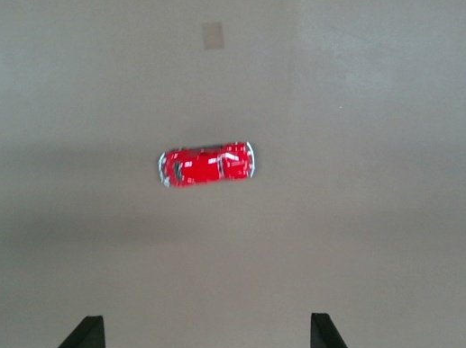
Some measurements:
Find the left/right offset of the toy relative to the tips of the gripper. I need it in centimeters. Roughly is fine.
2 cm to the left.
